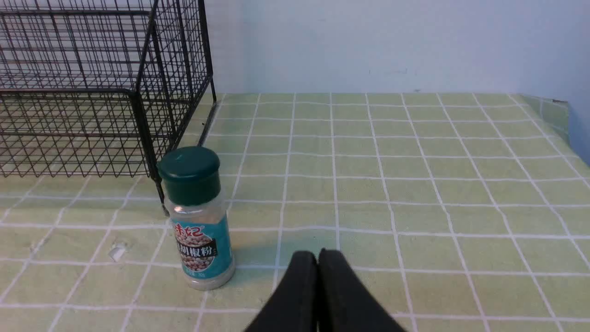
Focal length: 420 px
[request] From where this photo was taken, how far away is the small shaker?
[reply] 0.264 meters
[request] What's the grasp width for the small shaker?
[reply] 0.035 meters
